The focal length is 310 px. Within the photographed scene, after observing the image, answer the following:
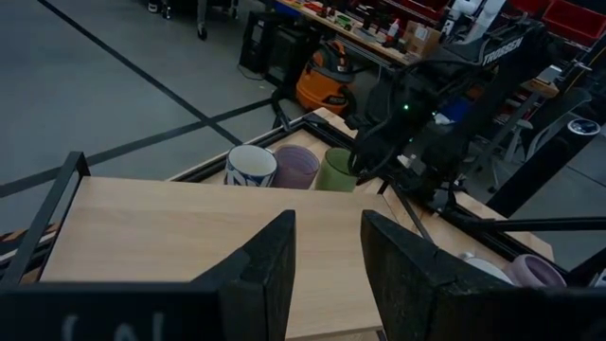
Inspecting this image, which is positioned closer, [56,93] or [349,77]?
[56,93]

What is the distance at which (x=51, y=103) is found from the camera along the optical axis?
1.972 metres

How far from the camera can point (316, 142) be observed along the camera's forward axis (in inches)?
33.19

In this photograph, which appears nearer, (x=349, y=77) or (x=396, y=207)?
(x=396, y=207)

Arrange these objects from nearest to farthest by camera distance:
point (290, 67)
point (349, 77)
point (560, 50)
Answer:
point (560, 50), point (349, 77), point (290, 67)

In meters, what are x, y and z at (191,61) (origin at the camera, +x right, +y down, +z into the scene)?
(-1.162, -1.148, 3.122)

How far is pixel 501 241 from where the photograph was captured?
0.735 metres

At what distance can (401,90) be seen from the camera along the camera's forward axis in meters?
0.452

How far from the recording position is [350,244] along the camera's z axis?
38.1cm

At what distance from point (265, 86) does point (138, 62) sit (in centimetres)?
118.9

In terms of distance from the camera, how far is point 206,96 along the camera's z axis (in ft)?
8.839

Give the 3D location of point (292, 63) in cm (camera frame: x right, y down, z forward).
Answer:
(-13.4, -111.4, 312.0)

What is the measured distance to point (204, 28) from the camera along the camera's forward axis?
3765 millimetres

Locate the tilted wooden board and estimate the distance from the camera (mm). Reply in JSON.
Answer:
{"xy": [170, 227], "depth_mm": 320}

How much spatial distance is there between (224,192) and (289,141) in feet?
1.427

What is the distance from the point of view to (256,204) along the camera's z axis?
0.385 m

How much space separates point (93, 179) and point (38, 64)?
270.8cm
